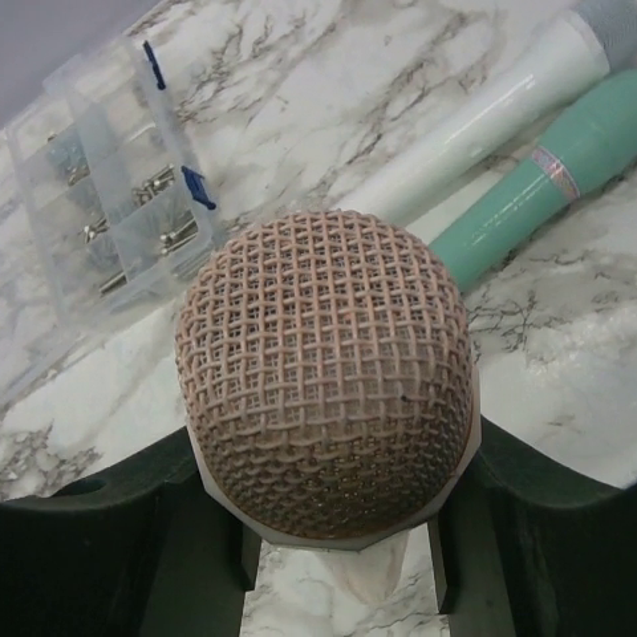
Check whether the width of the peach plastic microphone seen at <328, 377> is under 29 mm.
[a] Yes [b] No
Answer: b
how far is the mic seen at <593, 39> from the peach plastic microphone seen at <328, 377> in real life
[a] 1238 mm [b] 277 mm [c] 751 mm [d] 456 mm
Answer: b
